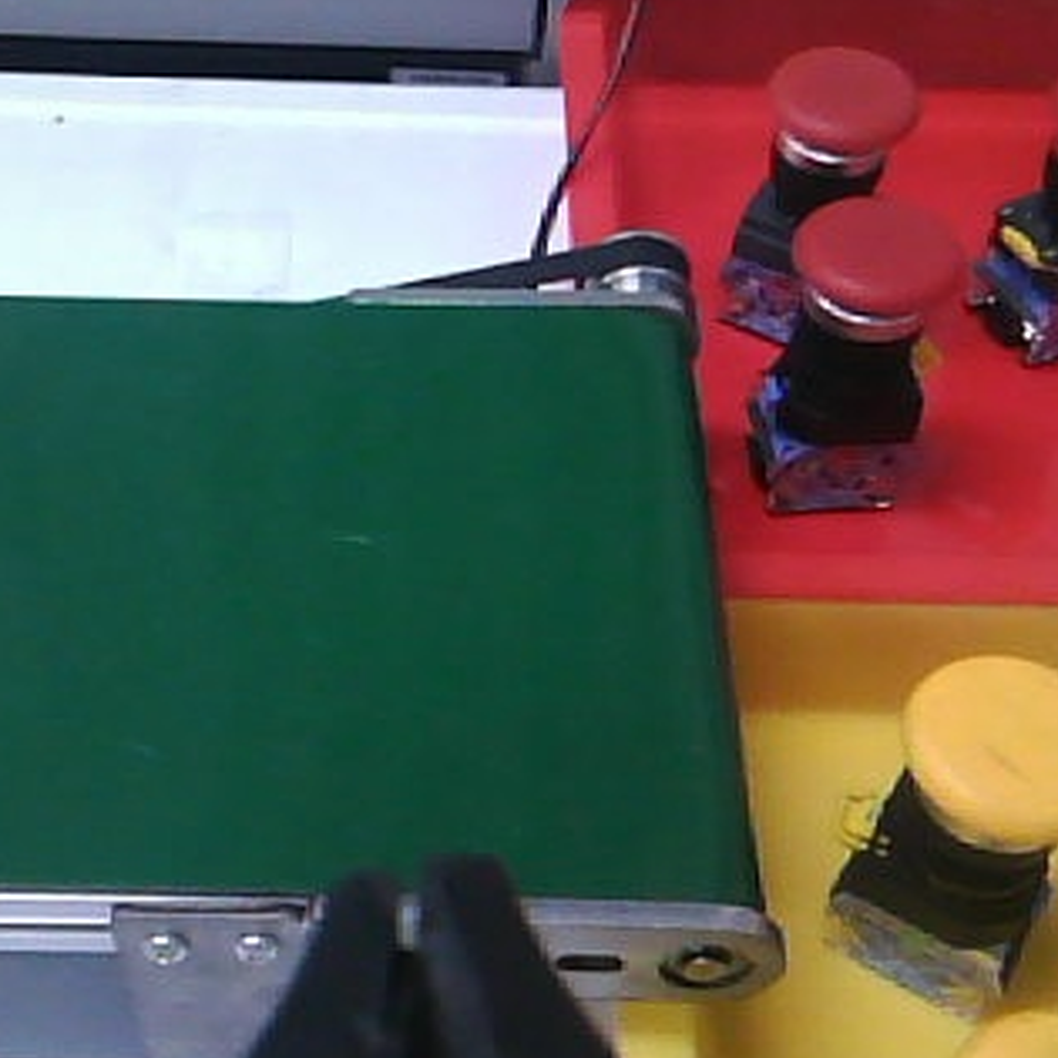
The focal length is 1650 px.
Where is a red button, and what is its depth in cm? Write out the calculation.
Pixel: (841, 99)
Endpoints: (774, 102), (918, 102)
Span in pixels = 918 - 774 = 144 px
Real span ~ 3.5 cm
Depth = focal length * real span / span in pixels = 1650 * 3.5 / 144 = 40.1 cm
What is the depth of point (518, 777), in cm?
29.5
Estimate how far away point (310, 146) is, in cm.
52.5
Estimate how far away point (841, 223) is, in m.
0.380
